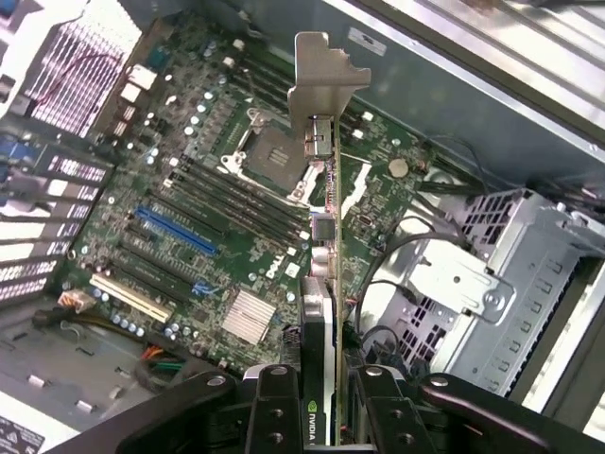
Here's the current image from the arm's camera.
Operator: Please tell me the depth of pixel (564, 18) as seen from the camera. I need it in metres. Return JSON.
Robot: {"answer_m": 0.423}
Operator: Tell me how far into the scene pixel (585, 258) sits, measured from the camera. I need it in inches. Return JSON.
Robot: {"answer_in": 12.3}
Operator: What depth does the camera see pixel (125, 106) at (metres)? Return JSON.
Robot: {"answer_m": 0.365}
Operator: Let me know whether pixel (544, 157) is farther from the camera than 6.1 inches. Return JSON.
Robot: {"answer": true}
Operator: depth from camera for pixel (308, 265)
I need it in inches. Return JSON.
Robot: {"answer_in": 15.2}
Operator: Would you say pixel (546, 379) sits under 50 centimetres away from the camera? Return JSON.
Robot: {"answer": true}
